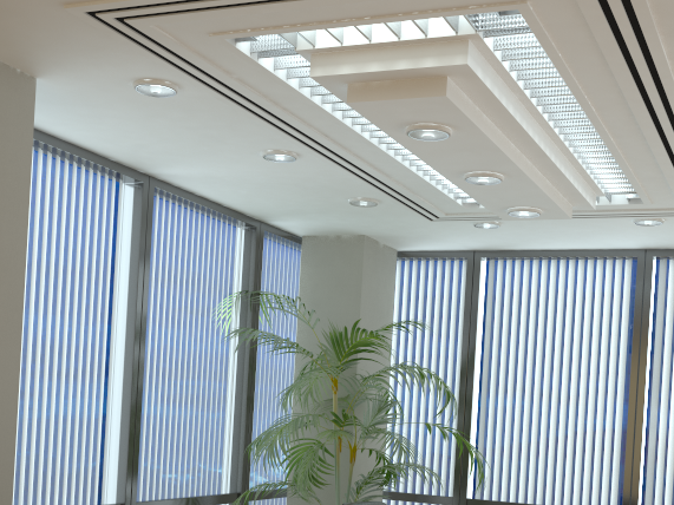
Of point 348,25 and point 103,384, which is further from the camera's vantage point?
point 103,384

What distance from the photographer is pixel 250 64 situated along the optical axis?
489 centimetres

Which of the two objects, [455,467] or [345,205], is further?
[455,467]

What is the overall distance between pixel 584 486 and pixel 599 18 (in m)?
5.77

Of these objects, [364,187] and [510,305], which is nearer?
[364,187]

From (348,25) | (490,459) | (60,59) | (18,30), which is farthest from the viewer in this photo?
(490,459)

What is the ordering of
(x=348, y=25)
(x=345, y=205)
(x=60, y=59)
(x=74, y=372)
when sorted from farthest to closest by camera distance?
(x=345, y=205) → (x=74, y=372) → (x=60, y=59) → (x=348, y=25)

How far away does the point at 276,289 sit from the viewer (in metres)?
9.36

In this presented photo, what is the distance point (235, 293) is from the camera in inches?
339

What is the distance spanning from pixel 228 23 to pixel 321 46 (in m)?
0.44

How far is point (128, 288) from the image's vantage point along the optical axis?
23.6ft

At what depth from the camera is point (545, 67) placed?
4.75 m

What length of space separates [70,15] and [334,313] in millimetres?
4998

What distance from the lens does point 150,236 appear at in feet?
24.1

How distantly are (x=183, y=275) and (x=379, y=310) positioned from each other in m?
2.16

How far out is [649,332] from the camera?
29.2 ft

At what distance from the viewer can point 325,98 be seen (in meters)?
5.47

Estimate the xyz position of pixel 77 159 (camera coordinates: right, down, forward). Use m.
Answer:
(-1.63, -0.57, 6.74)

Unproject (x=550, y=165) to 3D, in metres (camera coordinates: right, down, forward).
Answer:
(1.20, -0.48, 5.98)

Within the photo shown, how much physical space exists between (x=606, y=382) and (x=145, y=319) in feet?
13.7

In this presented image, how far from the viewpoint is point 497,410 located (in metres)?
9.41

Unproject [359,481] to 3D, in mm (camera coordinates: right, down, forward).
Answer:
(197, 2010, 8995)

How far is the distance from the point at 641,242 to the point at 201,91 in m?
4.64
